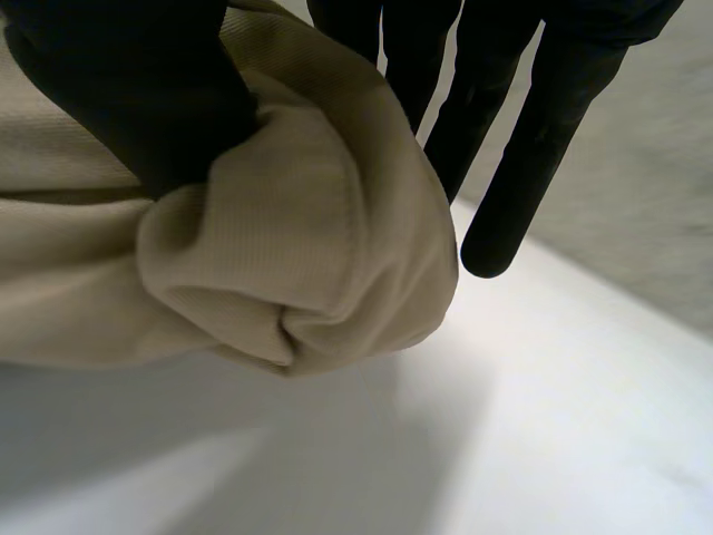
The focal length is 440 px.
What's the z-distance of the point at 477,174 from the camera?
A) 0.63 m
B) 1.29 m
A) 0.63 m
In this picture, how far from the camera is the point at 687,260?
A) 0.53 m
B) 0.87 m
A) 0.53 m
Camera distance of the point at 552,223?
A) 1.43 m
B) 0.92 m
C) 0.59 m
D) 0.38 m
C) 0.59 m
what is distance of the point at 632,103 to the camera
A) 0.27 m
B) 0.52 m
B) 0.52 m
